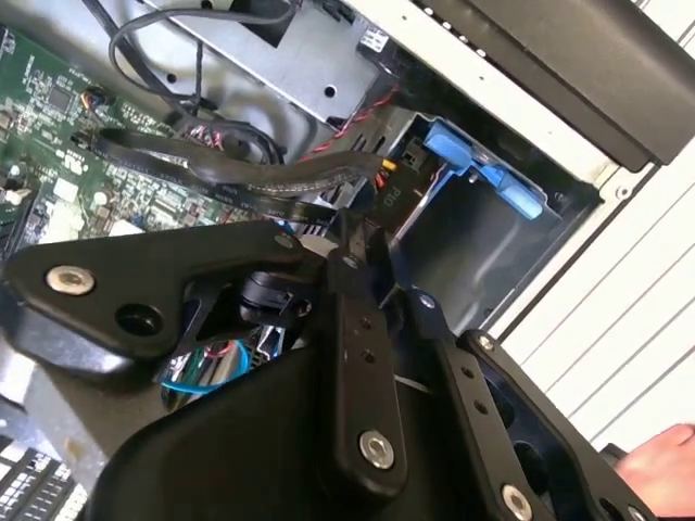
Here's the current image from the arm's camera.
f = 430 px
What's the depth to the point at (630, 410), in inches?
15.3 in
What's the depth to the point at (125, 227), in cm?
29.3 cm
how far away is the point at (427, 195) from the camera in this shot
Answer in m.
0.162 m
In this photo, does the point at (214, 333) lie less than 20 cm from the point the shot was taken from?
Yes
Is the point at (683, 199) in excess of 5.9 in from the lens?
Yes
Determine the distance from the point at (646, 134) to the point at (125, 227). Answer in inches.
11.5 in
